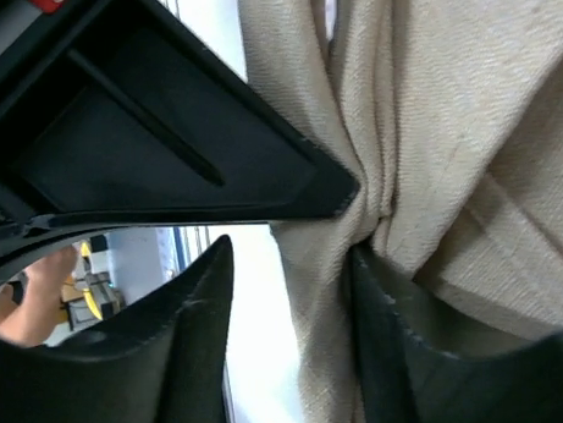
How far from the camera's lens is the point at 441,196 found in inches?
4.38

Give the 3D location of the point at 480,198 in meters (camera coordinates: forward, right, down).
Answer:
(0.105, 0.044, -0.003)

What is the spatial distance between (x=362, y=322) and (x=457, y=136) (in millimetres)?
57

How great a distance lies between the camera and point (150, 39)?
0.124m

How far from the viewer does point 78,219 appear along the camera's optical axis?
4.67 inches

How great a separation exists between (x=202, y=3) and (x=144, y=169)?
0.493 ft

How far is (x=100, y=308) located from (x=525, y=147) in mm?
763

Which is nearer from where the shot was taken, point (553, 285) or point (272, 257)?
point (553, 285)

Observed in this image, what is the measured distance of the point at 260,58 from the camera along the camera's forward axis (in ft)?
0.449

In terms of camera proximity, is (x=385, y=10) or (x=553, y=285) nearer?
(x=553, y=285)

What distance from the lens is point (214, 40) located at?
0.234m

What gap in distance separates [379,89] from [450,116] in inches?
0.88

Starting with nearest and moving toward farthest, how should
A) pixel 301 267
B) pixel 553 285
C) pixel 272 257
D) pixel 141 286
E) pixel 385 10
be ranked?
pixel 553 285 < pixel 385 10 < pixel 301 267 < pixel 272 257 < pixel 141 286

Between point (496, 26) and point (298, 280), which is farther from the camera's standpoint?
point (298, 280)

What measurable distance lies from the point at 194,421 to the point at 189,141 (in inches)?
2.63

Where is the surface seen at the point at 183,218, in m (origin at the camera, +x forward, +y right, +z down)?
(0.124, -0.025, 0.002)

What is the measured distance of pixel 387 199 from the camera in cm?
12.7

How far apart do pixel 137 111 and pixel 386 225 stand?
7.2 centimetres

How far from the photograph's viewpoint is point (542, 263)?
93 mm

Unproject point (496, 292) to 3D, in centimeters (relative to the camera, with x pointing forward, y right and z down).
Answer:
(10.6, 4.8, 1.8)

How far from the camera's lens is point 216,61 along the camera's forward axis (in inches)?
4.77

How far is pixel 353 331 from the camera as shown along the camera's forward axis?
14.1cm

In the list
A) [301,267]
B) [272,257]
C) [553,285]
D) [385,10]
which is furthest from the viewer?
[272,257]
